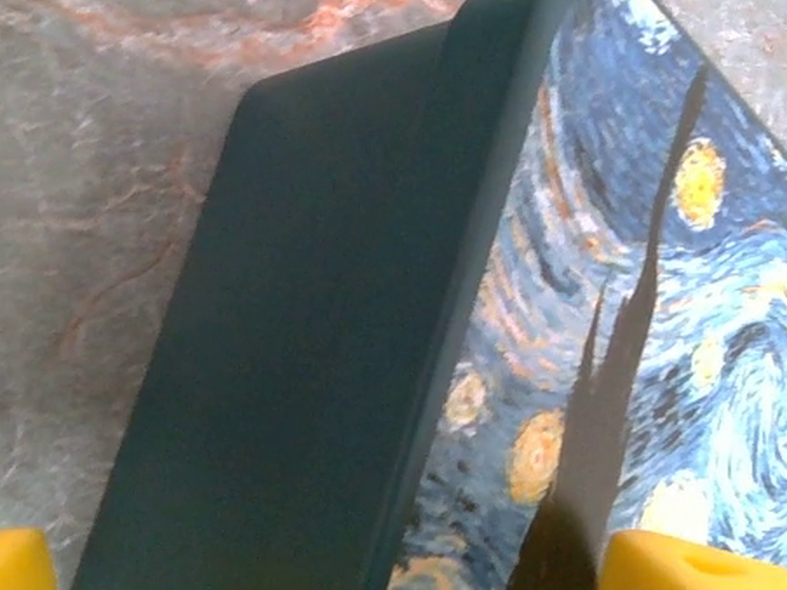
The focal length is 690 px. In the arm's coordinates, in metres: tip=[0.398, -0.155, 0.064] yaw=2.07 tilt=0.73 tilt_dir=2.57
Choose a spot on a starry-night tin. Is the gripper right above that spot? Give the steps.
Starry-night tin: at (504, 241)
Where the gripper would land: (324, 561)
Offset right in the picture: about 0.008 m
Offset up in the picture: about 0.044 m
Picture right, in the arm's axes = (cos(yaw), sin(yaw)) = (cos(2.07), sin(2.07)) = (-0.479, 0.878)
Picture up, in the arm's axes = (-sin(yaw), cos(yaw)) = (-0.878, -0.479)
Move = offset right * picture right + offset up * picture up = 0.008 * (-0.479, 0.878) + 0.044 * (-0.878, -0.479) = (-0.042, -0.014) m
Goal = tip + move = (0.398, -0.155) + (-0.042, -0.014) = (0.356, -0.169) m
Distance to move = sqrt((-0.042)^2 + (-0.014)^2) = 0.044 m
Lined up (within 0.02 m)? 0.044 >= 0.02, so no
